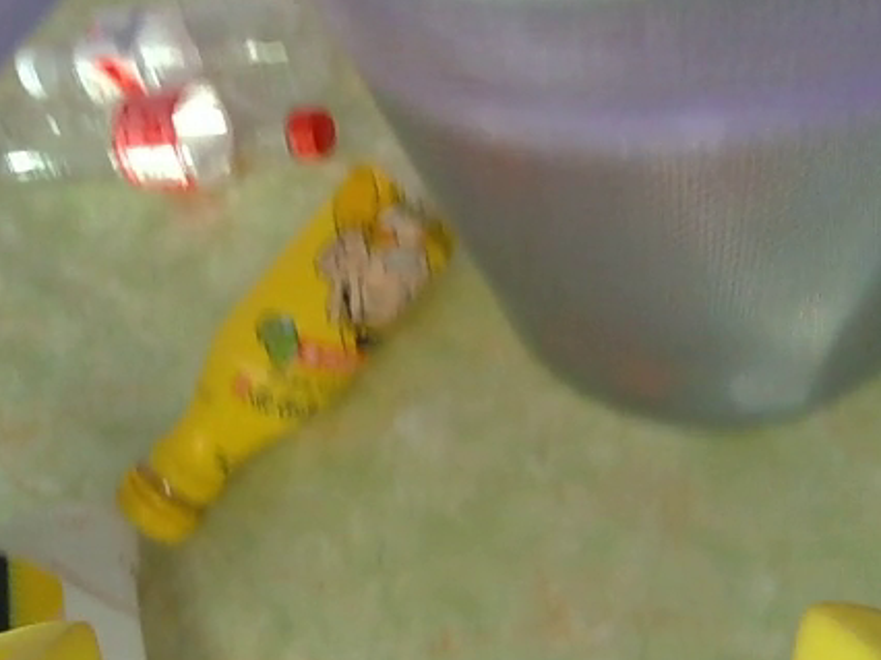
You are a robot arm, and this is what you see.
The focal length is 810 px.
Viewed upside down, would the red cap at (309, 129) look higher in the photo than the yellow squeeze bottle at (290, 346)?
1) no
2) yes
1
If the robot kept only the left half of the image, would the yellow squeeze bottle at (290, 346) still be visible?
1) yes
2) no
1
